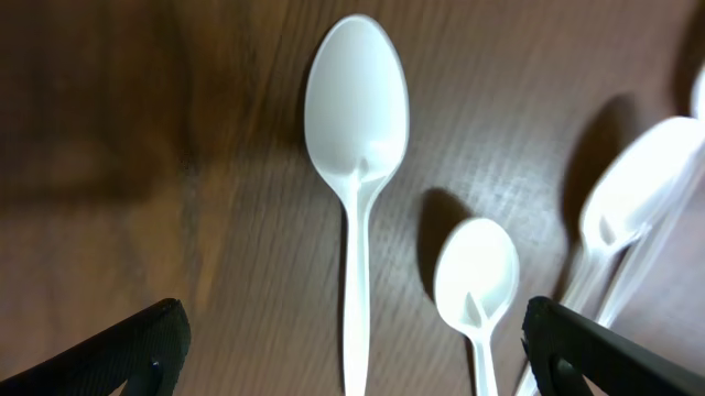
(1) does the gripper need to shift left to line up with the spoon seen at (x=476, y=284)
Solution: No.
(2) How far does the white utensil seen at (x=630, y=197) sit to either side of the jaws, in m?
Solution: 0.127 m to the right.
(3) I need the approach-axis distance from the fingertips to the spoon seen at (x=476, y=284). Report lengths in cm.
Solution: ~5.8 cm.
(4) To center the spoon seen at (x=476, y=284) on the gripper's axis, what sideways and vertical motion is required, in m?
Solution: 0.057 m to the right / 0.031 m down.
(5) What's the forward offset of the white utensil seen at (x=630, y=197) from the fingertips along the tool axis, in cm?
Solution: ~7.5 cm.
